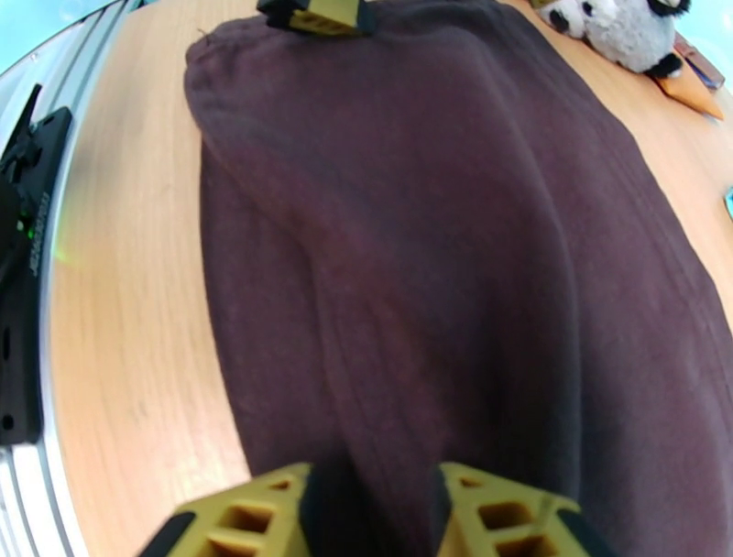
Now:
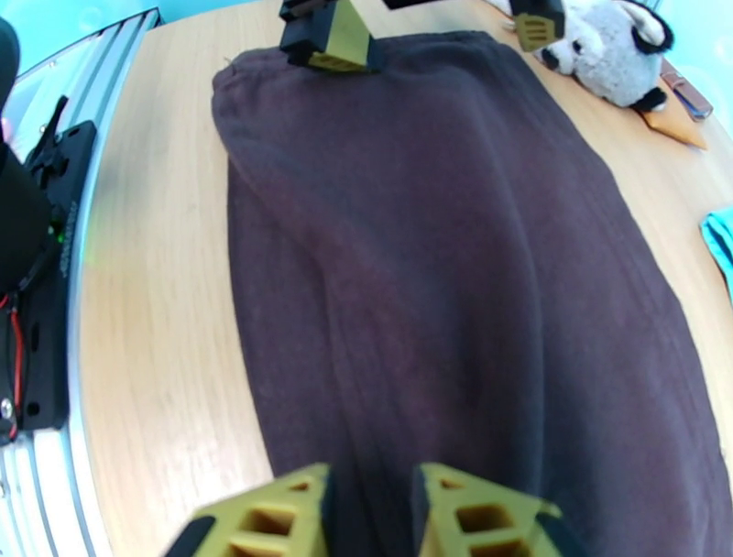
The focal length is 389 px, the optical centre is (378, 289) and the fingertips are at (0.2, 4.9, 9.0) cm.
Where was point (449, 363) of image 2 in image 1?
[467, 364]
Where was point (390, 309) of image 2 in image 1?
[394, 302]
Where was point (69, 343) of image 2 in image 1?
[40, 348]
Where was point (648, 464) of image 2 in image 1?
[685, 465]
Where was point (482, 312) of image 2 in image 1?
[504, 299]
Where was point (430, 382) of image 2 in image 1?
[444, 389]
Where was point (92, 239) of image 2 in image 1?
[62, 231]
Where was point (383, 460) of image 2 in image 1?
[389, 485]
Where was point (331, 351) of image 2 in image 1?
[323, 355]
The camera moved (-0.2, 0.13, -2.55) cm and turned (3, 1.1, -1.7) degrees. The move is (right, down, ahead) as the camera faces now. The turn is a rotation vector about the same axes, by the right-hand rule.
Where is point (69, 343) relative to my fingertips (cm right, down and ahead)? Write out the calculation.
In image 1: (40, 348)
Lens distortion: too large to triangulate
Estimated depth: about 13.2 cm
Right of the camera: about -14.4 cm
Down from the camera: about 2.5 cm
Offset = (right, down, depth) - fingertips = (-14.4, 2.5, 13.2) - (0.2, 4.9, 9.0) = (-14.6, -2.4, 4.2) cm
If I closed now, would that point be between the fingertips? no
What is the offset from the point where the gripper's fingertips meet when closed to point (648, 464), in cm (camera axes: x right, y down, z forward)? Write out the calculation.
In image 1: (685, 465)
Lens distortion: too large to triangulate
Estimated depth: about 12.7 cm
Right of the camera: about 12.4 cm
Down from the camera: about 8.0 cm
Offset = (right, down, depth) - fingertips = (12.4, 8.0, 12.7) - (0.2, 4.9, 9.0) = (12.2, 3.1, 3.7) cm
If I closed now, would that point be between the fingertips? no
